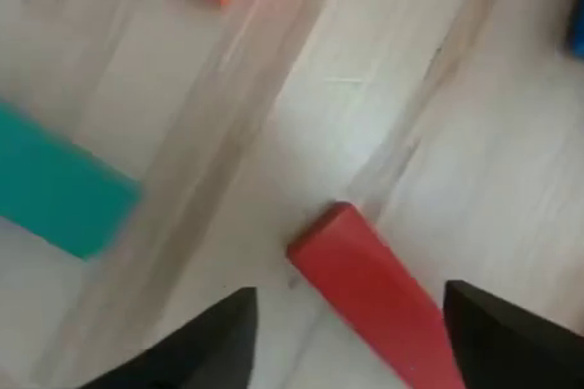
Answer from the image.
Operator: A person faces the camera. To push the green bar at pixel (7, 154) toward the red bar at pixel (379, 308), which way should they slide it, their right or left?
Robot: left
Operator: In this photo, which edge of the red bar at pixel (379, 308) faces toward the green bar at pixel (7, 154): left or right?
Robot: left
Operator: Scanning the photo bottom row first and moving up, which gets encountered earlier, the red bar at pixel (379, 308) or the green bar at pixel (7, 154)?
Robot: the red bar
